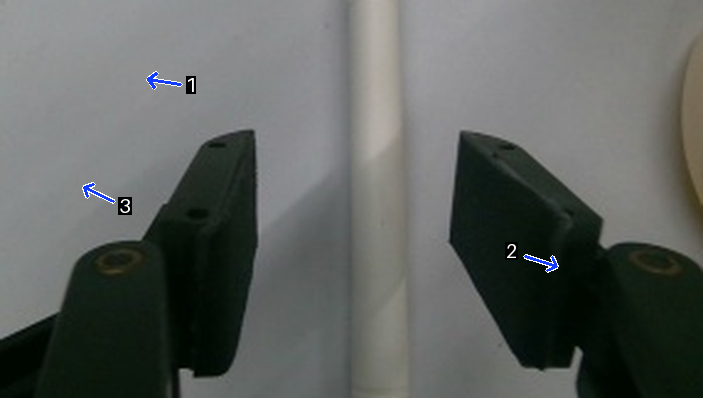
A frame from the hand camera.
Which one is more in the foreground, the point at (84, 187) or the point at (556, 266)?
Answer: point at (556, 266)
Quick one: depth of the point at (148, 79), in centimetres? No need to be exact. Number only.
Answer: 13
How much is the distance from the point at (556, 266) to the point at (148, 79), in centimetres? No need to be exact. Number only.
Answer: 10
